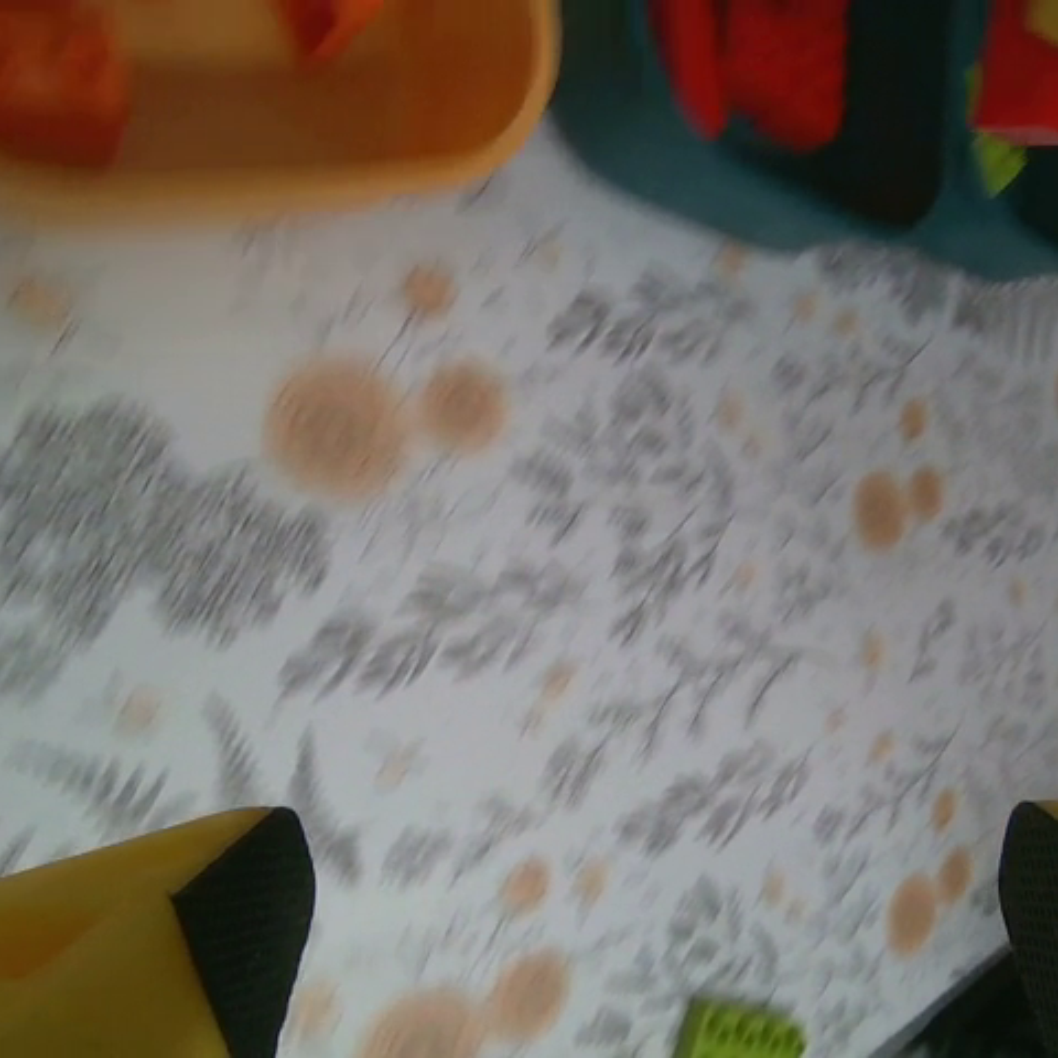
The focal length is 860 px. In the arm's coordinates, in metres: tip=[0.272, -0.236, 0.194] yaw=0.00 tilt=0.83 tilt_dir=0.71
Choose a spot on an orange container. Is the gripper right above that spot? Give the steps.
Orange container: at (241, 133)
Spot straight below the gripper: (230, 687)
Offset right in the image: about -0.001 m
Offset up in the image: about 0.152 m
Image right, in the arm's axes = (cos(yaw), sin(yaw)) = (cos(0.00), sin(0.00)) = (1.000, 0.000)
Image up, in the arm's axes = (-sin(yaw), cos(yaw)) = (0.000, 1.000)
Move = offset right * image right + offset up * image up = -0.001 * (1.000, 0.000) + 0.152 * (0.000, 1.000) = (-0.001, 0.152) m
New position = tip + move = (0.272, -0.236) + (-0.001, 0.152) = (0.271, -0.084) m
Distance to move = sqrt((-0.001)^2 + 0.152^2) = 0.152 m
Lined up (within 0.02 m)? 0.152 >= 0.02, so no
